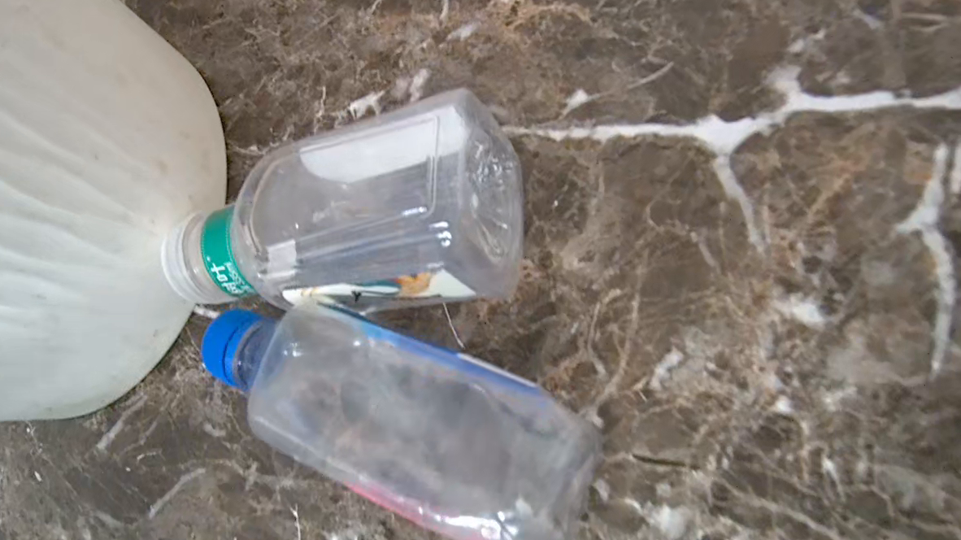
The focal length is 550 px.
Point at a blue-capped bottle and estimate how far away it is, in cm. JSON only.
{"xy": [449, 440], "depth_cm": 16.7}
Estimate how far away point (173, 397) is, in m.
0.285
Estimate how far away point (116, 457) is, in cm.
29.3
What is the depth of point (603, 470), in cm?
19.9
